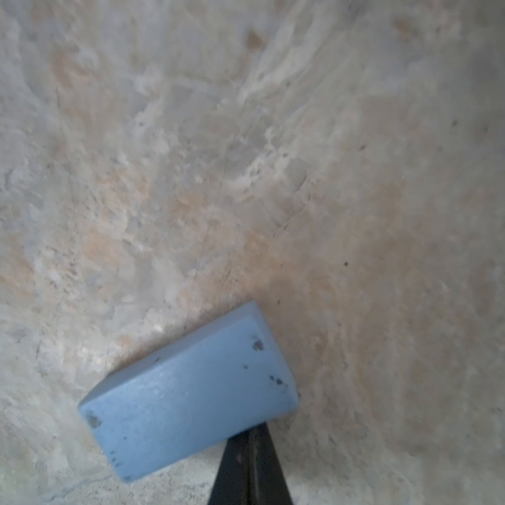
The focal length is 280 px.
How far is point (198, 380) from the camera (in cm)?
8.1
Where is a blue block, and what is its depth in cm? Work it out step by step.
Location: (213, 384)
Opposite edges: (99, 443), (280, 351)
Size in pixels = √((280 - 99)² + (443 - 351)²) = 203 px
Real size ≈ 6.1 cm
Depth = focal length · real size / size in pixels = 280 · 6.1 / 203 = 8.4 cm
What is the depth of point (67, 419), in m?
0.104
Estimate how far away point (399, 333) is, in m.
0.090
